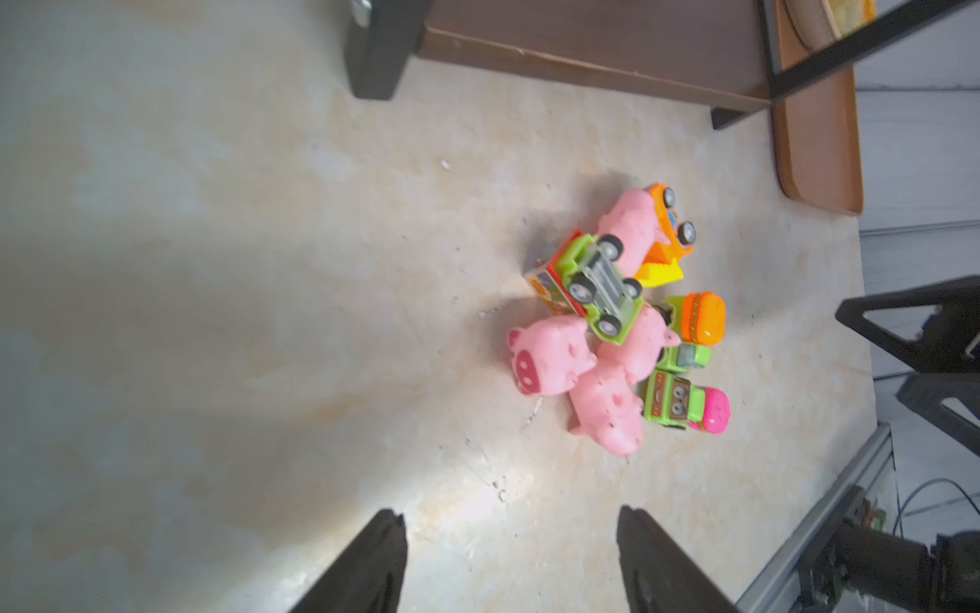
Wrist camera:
Up or down, in the image from the gripper's camera, to point the fingers at the pink pig located at column 553, row 356? Tell me briefly. -> Up in the wrist-cam view.
left or right to line up w/ the pink pig located at column 553, row 356? Tell me briefly. -> Hmm, right.
Project the fingertip-to-pink pig located at column 553, row 356 vector onto the approach axis: how long is it? Tell me briefly. -> Around 5.7 centimeters forward.
